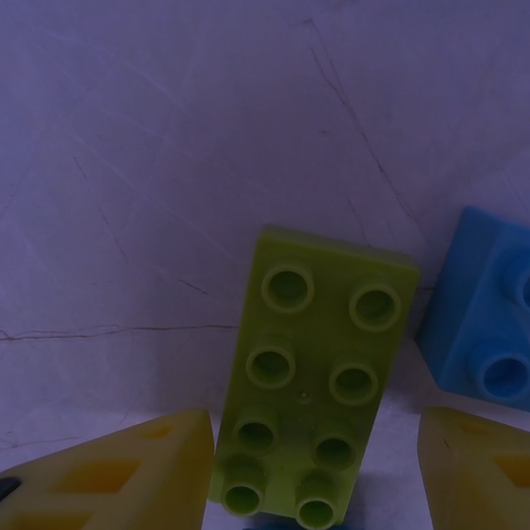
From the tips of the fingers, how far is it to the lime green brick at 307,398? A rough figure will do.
The lime green brick at 307,398 lies roughly 0.01 m from the fingertips.
